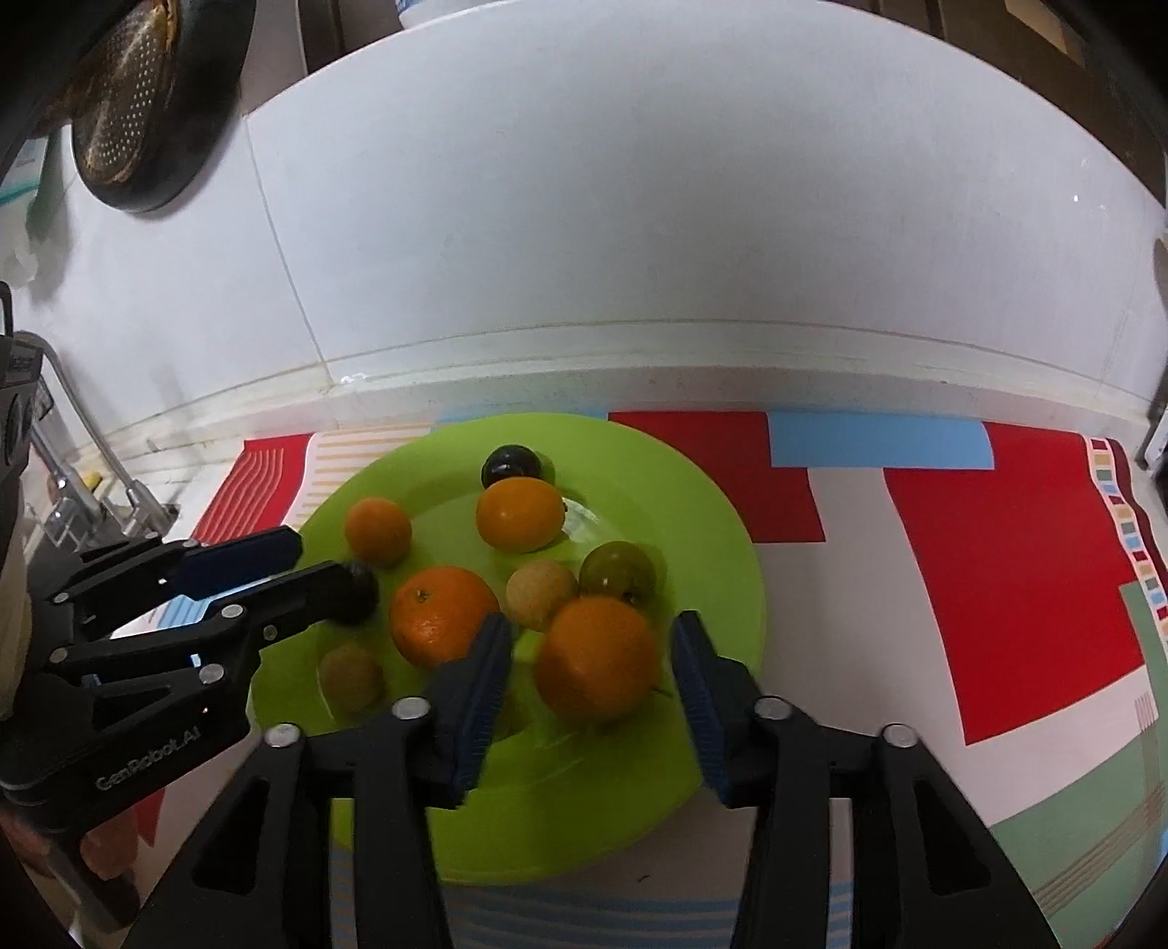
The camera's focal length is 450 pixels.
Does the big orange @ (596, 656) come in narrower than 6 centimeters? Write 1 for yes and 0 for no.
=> 1
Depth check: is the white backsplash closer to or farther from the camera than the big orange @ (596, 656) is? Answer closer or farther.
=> farther
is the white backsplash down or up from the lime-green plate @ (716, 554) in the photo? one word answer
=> up
